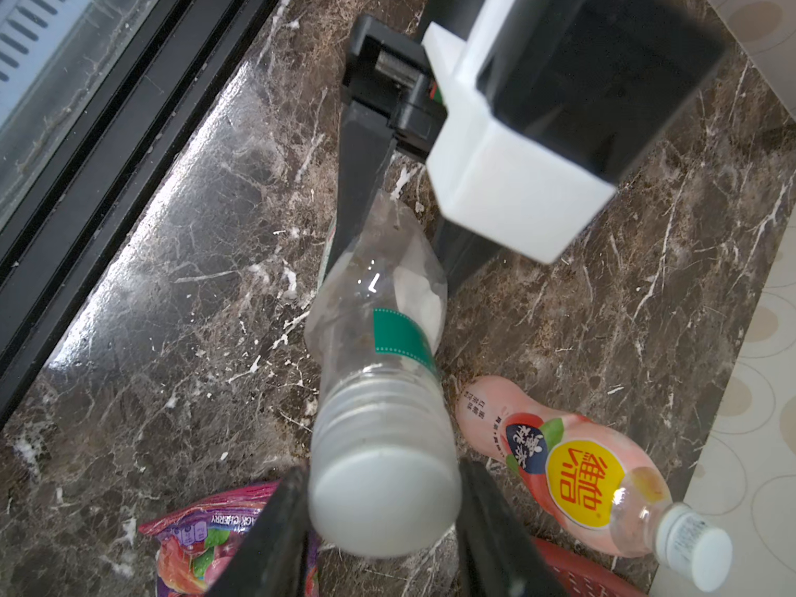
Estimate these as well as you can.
<question>Figure out the distance from the fingertips to the wide white cap at 383,506. Round it. Say it as you would aloud.</question>
<answer>One centimetre</answer>
